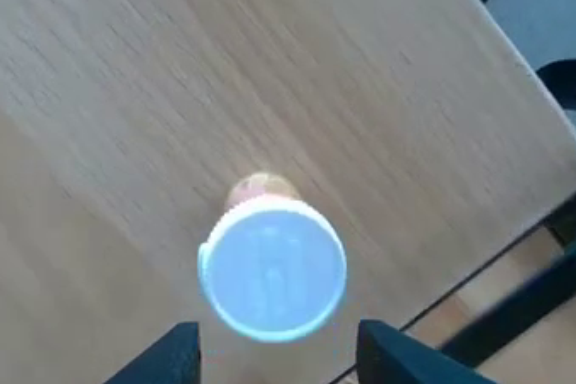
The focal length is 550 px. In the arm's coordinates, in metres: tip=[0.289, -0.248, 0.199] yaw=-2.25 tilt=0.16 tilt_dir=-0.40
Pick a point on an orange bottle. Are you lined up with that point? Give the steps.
Orange bottle: pixel (271, 265)
Where the gripper would land: (289, 343)
Error right in the picture: about -0.004 m
Error up in the picture: about 0.018 m
Picture right, in the arm's axes = (cos(yaw), sin(yaw)) = (cos(-2.25), sin(-2.25)) = (-0.628, -0.778)
Picture up, in the arm's axes = (-sin(yaw), cos(yaw)) = (0.778, -0.628)
Move = error right * picture right + error up * picture up = -0.004 * (-0.628, -0.778) + 0.018 * (0.778, -0.628) = (0.017, -0.008) m
New position = tip + move = (0.289, -0.248) + (0.017, -0.008) = (0.306, -0.256) m
Distance to move = sqrt(0.017^2 + (-0.008)^2) = 0.019 m
Lined up (within 0.02 m)? 0.019 < 0.02, so yes
